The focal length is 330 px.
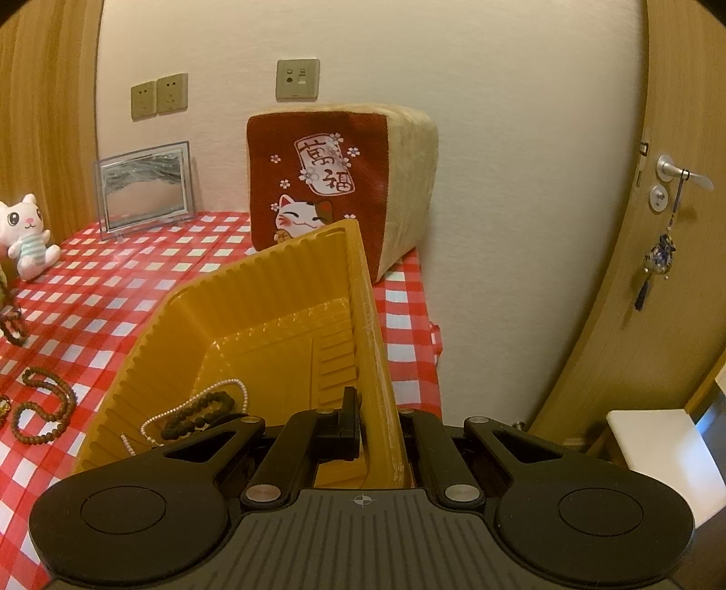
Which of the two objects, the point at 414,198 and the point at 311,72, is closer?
the point at 414,198

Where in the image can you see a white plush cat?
[27, 236]

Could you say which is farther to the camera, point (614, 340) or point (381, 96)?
point (614, 340)

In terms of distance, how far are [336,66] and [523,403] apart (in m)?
1.02

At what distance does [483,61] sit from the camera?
488 millimetres

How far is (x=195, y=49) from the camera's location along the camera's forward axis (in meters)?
0.49

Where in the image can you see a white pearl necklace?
[217,384]

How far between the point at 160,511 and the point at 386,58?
696mm

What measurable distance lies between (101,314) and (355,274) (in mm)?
386

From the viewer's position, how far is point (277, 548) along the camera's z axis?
0.04 meters

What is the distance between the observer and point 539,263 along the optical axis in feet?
2.32

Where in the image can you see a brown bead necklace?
(50, 417)

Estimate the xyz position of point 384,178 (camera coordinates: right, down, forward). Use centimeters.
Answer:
(2.4, -15.2, 36.0)

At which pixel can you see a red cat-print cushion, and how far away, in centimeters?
(318, 182), 41.1 centimeters

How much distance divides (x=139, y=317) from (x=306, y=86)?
51.0 cm

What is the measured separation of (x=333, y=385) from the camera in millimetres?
213

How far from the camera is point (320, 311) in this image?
0.29 metres

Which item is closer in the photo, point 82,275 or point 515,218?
point 82,275

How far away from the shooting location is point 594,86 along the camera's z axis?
18.37 inches

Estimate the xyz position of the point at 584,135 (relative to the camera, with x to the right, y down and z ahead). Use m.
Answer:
(0.471, -0.379, 0.534)

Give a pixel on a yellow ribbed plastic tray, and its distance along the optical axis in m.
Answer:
(191,327), 0.281 m

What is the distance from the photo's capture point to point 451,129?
57.4 cm

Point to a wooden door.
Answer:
(672,227)
